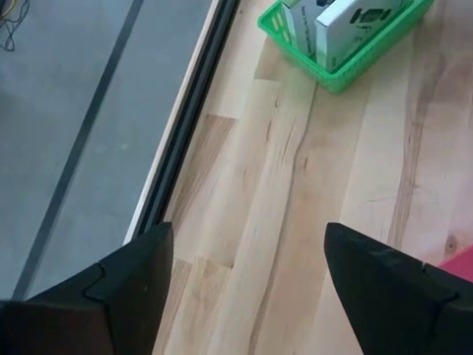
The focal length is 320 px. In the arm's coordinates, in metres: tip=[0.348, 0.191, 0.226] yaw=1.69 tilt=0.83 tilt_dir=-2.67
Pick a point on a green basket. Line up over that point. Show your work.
Green basket: pixel (333, 80)
Where the gripper would land: (316, 288)
Error right in the image ≈ 0.043 m
Error up in the image ≈ 0.175 m
Image right, in the arm's axes = (cos(yaw), sin(yaw)) = (cos(1.69), sin(1.69)) = (-0.119, 0.993)
Image up, in the arm's axes = (-sin(yaw), cos(yaw)) = (-0.993, -0.119)
Move = error right * image right + error up * image up = 0.043 * (-0.119, 0.993) + 0.175 * (-0.993, -0.119) = (-0.179, 0.022) m
New position = tip + move = (0.348, 0.191) + (-0.179, 0.022) = (0.169, 0.213) m
Length of the move = sqrt((-0.179)^2 + 0.022^2) = 0.180 m
Lined up before moving (within 0.02 m)? 0.180 >= 0.02, so no
